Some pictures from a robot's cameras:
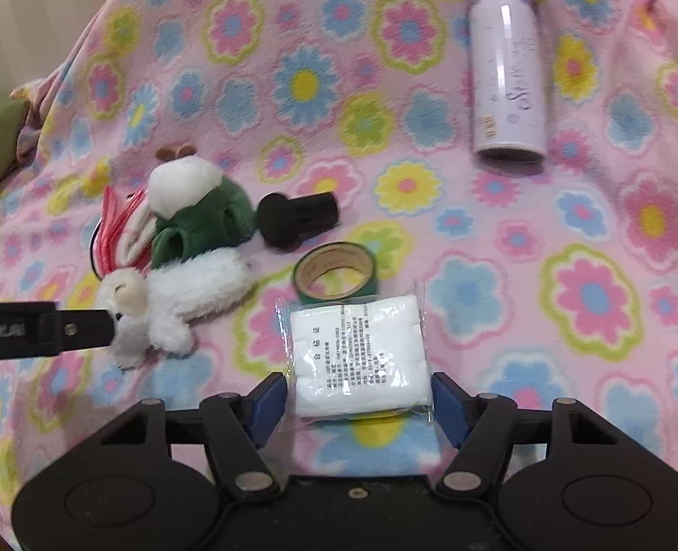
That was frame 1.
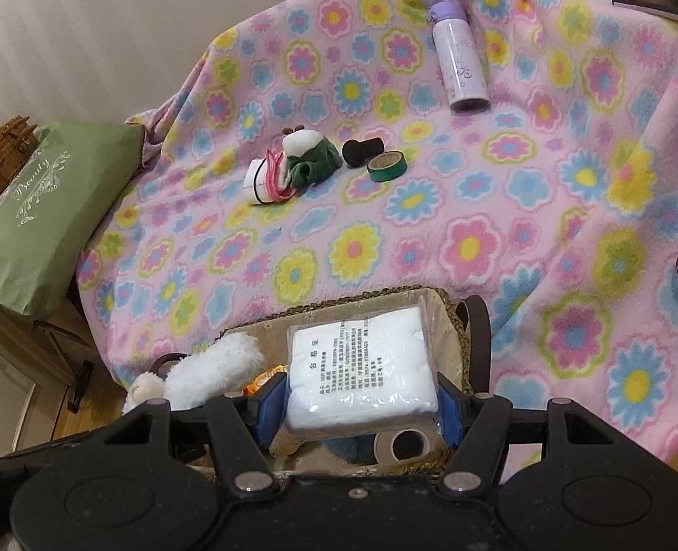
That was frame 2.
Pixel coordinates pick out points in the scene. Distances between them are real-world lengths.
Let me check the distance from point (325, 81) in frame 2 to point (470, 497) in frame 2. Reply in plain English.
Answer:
The vector from point (325, 81) in frame 2 to point (470, 497) in frame 2 has a length of 60.2 cm.
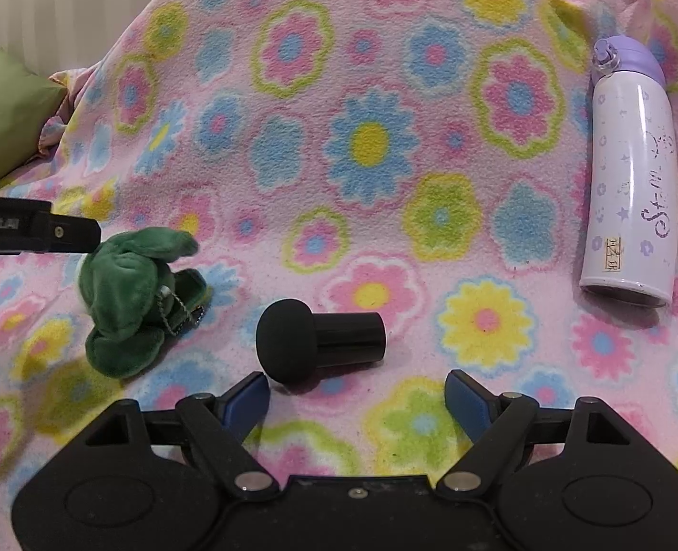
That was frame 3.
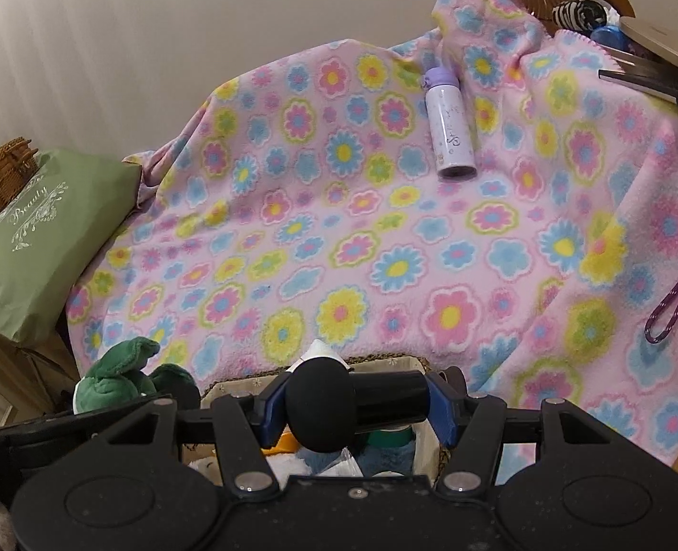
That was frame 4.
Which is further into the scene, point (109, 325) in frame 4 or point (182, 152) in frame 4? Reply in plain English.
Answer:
Of point (109, 325) in frame 4 and point (182, 152) in frame 4, the one farther from the camera is point (182, 152) in frame 4.
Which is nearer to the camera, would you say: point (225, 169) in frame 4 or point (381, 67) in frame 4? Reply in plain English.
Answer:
Of point (225, 169) in frame 4 and point (381, 67) in frame 4, nearest the camera position is point (381, 67) in frame 4.
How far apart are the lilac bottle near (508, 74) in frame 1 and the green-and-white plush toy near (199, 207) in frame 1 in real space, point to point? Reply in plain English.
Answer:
distance from the lilac bottle near (508, 74) in frame 1 to the green-and-white plush toy near (199, 207) in frame 1 is roughly 25.2 cm
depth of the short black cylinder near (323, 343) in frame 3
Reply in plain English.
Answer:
The range from the camera to the short black cylinder near (323, 343) in frame 3 is 14.8 cm.
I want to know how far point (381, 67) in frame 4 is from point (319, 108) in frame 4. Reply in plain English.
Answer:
distance from point (381, 67) in frame 4 to point (319, 108) in frame 4 is roughly 12.8 cm
